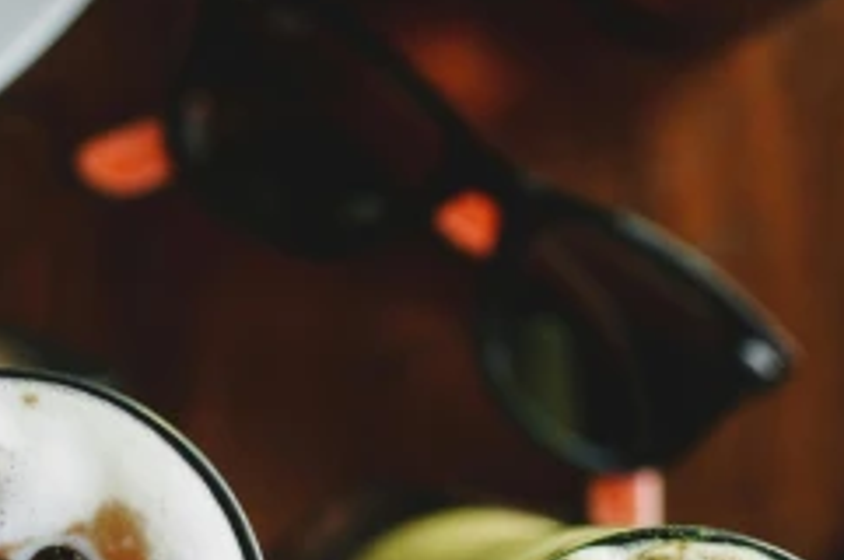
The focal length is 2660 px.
**Question:** How long is the black sunglasses? In cm, please. Answer in JSON.
**Answer:** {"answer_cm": 13.0}

